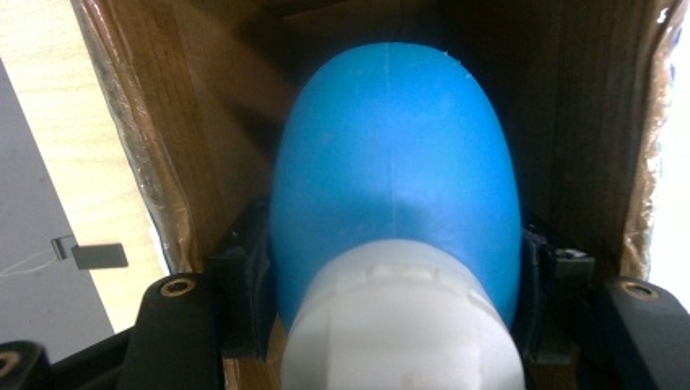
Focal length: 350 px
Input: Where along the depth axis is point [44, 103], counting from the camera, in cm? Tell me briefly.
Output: Close to 25.4 centimeters.
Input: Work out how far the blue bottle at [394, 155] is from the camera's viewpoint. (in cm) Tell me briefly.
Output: 6.8 centimeters.
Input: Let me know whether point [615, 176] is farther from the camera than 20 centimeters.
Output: no
